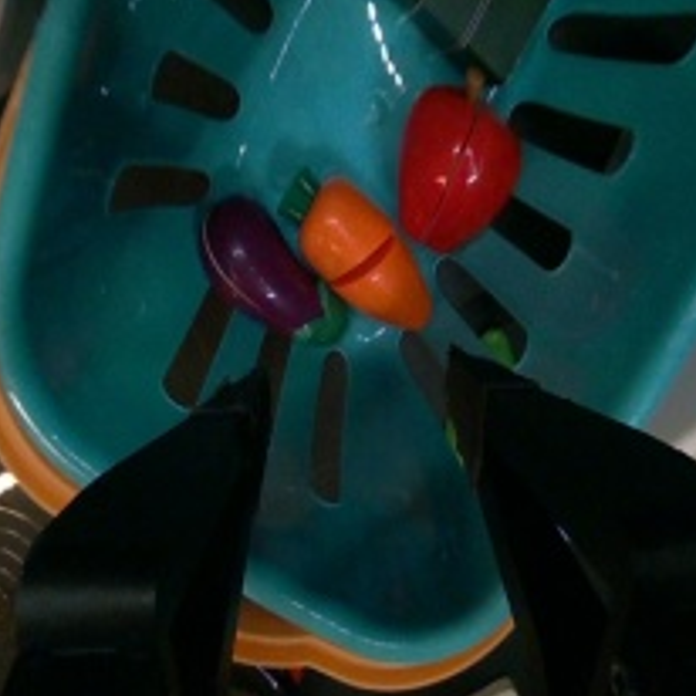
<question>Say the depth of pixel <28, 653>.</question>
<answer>7.0 cm</answer>
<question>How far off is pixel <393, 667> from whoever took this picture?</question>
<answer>18.3 cm</answer>
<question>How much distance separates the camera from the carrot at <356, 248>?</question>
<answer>24.5 cm</answer>
